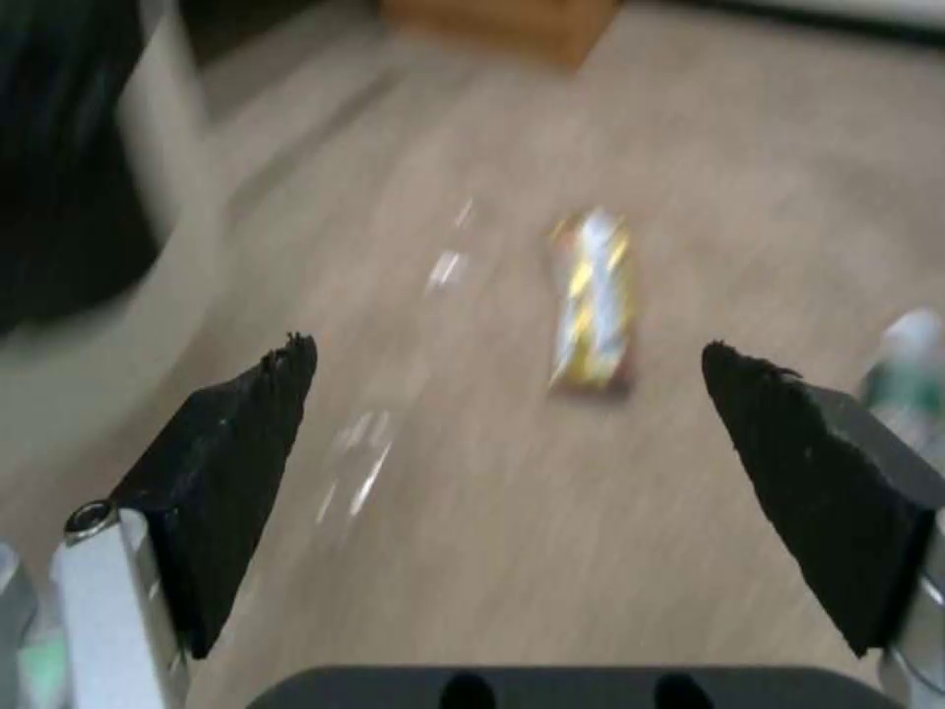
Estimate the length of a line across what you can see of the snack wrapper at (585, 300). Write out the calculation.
True size ≈ 8.1 cm
Edge pixels: (558, 300), (635, 300)
Size in the image = 635 − 558 = 77 px
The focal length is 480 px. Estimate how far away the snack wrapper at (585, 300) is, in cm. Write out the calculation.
Depth = focal length × true size ÷ size in the image = 480 × 8.1 ÷ 77 = 50.5 cm
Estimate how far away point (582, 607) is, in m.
0.332
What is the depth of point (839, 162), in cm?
63.7
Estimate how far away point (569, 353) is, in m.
0.460
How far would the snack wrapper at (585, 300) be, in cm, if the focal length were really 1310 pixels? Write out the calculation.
Depth = focal length × true size ÷ size in the image = 1310 × 8.1 ÷ 77 = 137.8 cm
